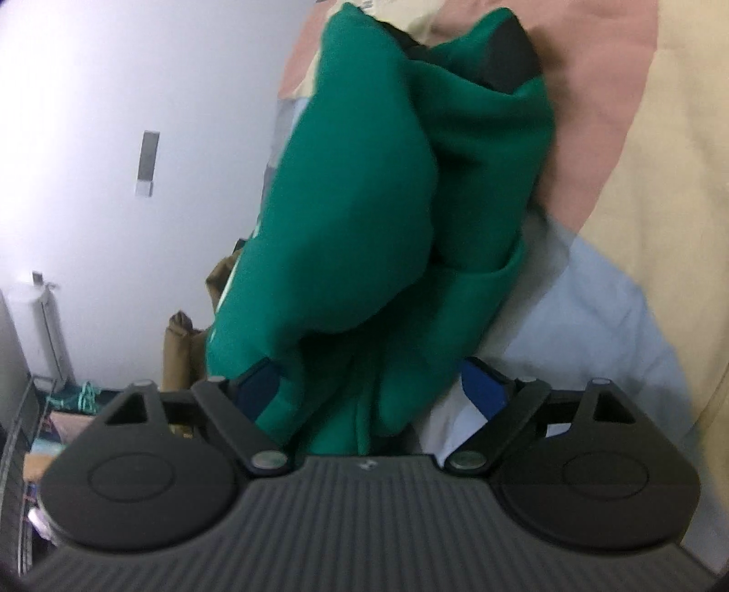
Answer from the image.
From where this photo was taken, how far away is pixel (136, 334)? Roughly is fine. Write numbers in words.
one hundred eighty-five centimetres
how far away is pixel (438, 267) from the camera in this shot
Roughly is fine. Write numbers in words.
fifteen centimetres
Please tell me the depth of pixel (598, 40) as seen from the camera. Roughly is fine. Write numbers in words.
nine centimetres
What is the depth separation between pixel (448, 426) and pixel (206, 68), the farther of the two? Roughly is fine. Write numbers in words.
one hundred thirteen centimetres
please estimate depth for pixel (639, 364)
Roughly is fine. Write numbers in words.
nine centimetres
How far away from the viewer does pixel (243, 85) sit? Roughly is fine. Write numbers in words.
one hundred forty-two centimetres
